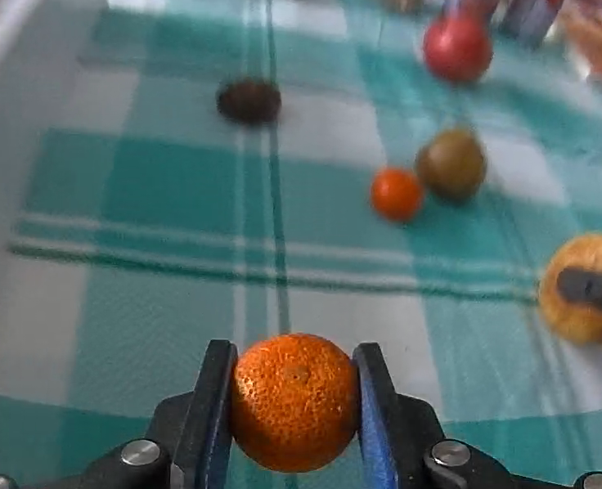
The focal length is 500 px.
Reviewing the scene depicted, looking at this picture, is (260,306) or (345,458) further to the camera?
(260,306)

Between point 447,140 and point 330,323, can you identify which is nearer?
point 330,323

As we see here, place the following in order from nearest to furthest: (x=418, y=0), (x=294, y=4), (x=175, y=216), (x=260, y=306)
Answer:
(x=260, y=306) < (x=175, y=216) < (x=294, y=4) < (x=418, y=0)

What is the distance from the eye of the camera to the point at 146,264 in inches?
9.83

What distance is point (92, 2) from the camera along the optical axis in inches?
13.07

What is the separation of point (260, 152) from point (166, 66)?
0.366 ft

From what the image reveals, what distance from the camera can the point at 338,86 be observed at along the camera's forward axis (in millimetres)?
392

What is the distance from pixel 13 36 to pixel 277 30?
283 mm

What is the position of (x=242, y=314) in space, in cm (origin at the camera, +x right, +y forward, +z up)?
(-2.9, 24.7, -3.4)

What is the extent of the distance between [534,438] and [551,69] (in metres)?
0.49

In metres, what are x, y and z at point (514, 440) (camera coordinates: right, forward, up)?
(0.113, 0.235, -0.104)

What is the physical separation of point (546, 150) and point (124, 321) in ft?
1.27

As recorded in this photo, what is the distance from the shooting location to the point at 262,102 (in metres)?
0.33

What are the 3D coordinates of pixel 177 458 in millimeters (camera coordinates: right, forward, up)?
(-20, 77, -36)

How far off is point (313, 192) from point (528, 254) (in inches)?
6.16

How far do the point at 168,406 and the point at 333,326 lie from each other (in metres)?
0.17

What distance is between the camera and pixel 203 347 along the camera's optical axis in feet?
0.76

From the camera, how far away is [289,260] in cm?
27.5

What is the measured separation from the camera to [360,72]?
1.361 ft

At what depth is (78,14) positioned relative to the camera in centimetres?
29.6

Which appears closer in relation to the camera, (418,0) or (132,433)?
(132,433)

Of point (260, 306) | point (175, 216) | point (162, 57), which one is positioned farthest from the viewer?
point (162, 57)

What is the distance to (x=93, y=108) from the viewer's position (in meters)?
0.31
